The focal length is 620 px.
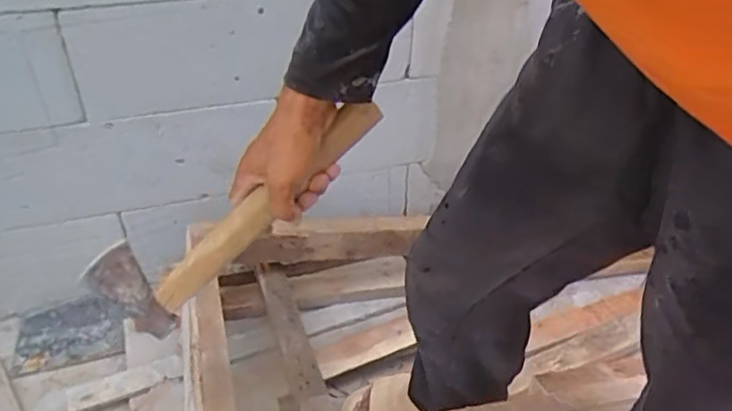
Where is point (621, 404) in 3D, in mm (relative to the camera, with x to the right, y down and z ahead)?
(325, 253, 790)

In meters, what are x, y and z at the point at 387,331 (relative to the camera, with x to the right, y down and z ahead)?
(0.042, 0.243, 1.195)

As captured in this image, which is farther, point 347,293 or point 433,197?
point 433,197

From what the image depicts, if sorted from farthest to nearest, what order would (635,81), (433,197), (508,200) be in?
(433,197), (508,200), (635,81)

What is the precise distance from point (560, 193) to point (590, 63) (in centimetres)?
11.3

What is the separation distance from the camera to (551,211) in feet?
1.828

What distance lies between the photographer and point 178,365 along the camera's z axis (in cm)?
115.8

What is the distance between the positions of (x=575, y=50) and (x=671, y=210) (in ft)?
0.512

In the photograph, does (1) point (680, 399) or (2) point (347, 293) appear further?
(2) point (347, 293)

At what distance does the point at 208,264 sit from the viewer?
0.586 m

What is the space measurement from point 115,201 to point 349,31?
810 mm

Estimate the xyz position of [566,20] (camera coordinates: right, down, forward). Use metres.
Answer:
(0.177, -0.165, 0.551)

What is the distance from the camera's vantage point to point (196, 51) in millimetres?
1030

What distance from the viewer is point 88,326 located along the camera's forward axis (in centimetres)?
126.8

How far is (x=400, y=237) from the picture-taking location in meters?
1.226

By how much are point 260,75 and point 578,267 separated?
684mm

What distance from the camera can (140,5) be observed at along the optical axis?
95.9 centimetres

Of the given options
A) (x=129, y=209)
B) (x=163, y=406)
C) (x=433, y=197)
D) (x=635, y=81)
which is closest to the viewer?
(x=635, y=81)

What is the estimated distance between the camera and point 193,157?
3.919 ft

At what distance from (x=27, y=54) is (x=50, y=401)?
627 mm

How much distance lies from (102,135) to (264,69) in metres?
0.305

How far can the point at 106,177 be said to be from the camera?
3.708ft

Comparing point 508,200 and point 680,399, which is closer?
point 680,399
